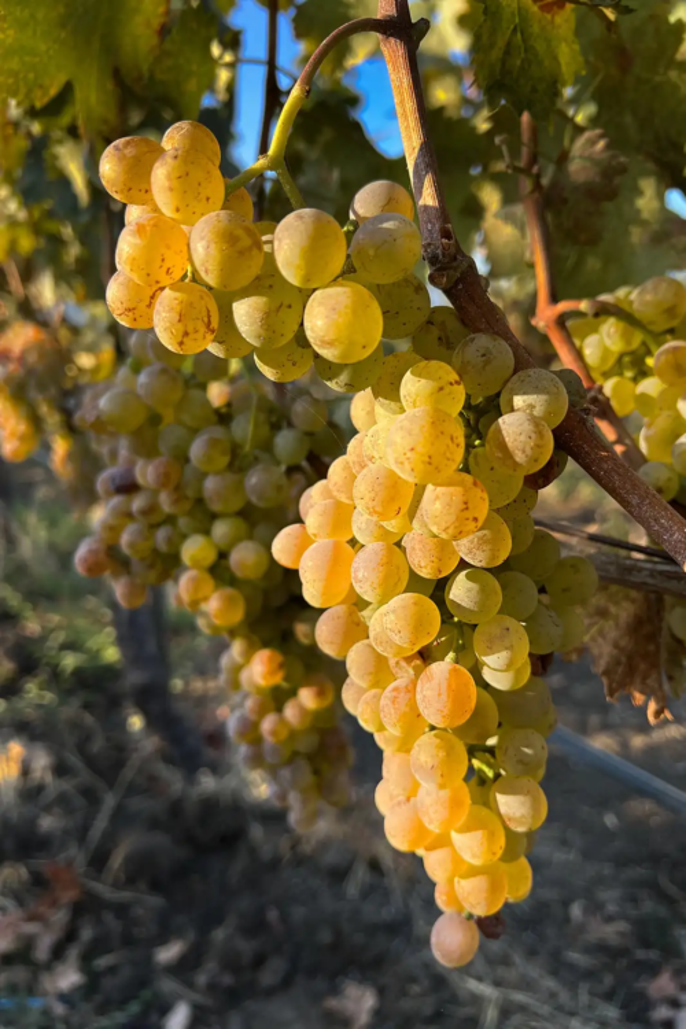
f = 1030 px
Between the yellow grape at (x=343, y=323) and the spot at (x=668, y=678), the greater distance from the camera belongs to the spot at (x=668, y=678).
The estimated depth of the grape bunch at (x=447, y=611) from the camera is 10.1 inches.
Looking through the camera, the single grape at (x=129, y=168) is about 8.7 inches away.
